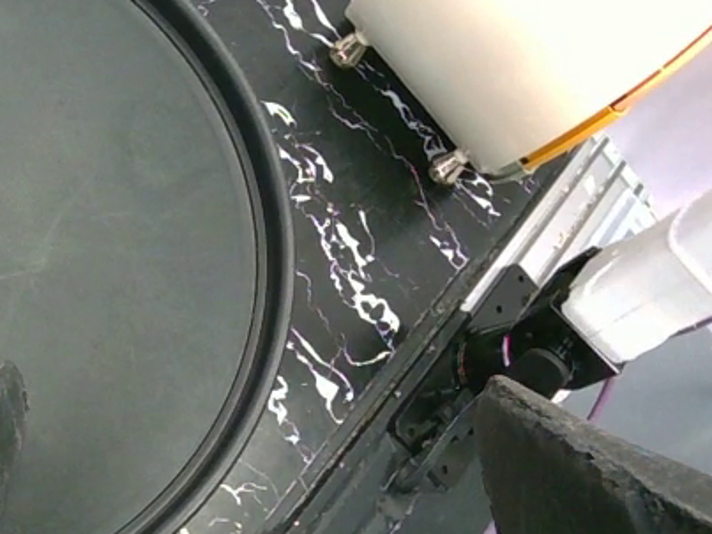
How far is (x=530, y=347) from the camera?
53.1 cm

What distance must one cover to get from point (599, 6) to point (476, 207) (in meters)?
0.223

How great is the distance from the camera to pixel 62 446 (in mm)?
212

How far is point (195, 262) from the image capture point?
0.249 metres

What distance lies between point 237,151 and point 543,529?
18.6 cm

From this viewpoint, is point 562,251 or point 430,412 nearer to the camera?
point 430,412

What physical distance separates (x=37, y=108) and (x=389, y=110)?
1.463 ft

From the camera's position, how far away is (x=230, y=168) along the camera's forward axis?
0.266 metres

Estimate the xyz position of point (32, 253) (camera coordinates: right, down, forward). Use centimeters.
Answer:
(-9.9, -0.4, 22.3)

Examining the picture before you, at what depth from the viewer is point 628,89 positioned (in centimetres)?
50.4

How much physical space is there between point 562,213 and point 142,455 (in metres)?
0.584

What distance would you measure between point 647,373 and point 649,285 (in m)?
0.324

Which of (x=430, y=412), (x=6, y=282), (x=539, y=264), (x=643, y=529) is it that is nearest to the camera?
(x=643, y=529)

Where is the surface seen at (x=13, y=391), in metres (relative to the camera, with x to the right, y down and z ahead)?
(-0.066, 0.024, 0.139)

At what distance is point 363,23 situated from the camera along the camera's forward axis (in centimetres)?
58.7

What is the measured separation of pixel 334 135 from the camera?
617 mm

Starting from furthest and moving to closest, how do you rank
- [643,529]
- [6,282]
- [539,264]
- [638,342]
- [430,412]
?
[539,264] → [430,412] → [638,342] → [6,282] → [643,529]

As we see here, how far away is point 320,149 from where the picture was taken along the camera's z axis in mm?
606

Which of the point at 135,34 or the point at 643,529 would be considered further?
the point at 135,34

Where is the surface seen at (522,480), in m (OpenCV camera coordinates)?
(0.026, 0.035, 0.127)

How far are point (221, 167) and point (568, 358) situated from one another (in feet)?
1.053

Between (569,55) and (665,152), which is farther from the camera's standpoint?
(665,152)

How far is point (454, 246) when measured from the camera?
2.150 feet
